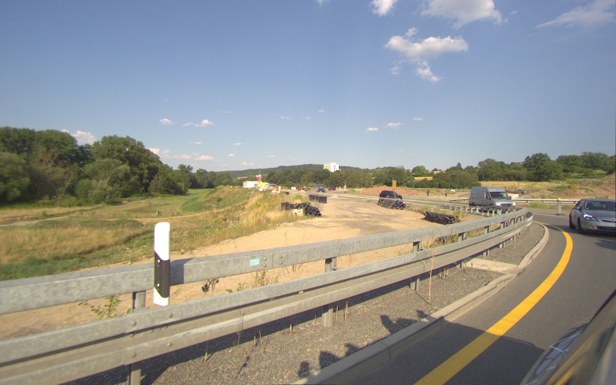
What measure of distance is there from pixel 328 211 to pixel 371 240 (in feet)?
72.8

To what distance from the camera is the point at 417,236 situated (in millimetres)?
16365

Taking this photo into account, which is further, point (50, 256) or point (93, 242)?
point (93, 242)

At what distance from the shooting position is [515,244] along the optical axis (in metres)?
9.51

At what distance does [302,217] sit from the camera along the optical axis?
3182 cm

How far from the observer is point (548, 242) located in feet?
31.7

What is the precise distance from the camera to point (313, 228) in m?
19.8

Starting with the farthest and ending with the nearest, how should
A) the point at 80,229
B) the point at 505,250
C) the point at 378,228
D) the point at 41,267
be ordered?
the point at 80,229 → the point at 41,267 → the point at 378,228 → the point at 505,250

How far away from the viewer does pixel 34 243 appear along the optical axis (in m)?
43.9

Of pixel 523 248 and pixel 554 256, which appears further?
pixel 523 248

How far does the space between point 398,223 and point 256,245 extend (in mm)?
15683

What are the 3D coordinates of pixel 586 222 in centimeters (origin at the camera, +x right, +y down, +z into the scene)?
(1137, 131, 1282)

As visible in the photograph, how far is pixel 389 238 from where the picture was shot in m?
15.4

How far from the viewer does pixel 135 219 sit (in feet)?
248

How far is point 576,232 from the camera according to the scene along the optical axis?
13034mm

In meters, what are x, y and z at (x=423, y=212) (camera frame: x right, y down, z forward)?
(14.06, 2.67, 37.44)

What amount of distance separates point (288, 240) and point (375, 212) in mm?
24042

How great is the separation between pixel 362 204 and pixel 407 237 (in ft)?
98.0

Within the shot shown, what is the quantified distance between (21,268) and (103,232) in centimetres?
3061

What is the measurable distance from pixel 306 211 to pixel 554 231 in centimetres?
2232

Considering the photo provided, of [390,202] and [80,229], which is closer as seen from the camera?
[390,202]

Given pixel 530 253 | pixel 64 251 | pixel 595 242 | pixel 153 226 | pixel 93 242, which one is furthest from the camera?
pixel 153 226

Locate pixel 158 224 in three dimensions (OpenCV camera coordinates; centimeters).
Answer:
(-2983, 698, 6535)
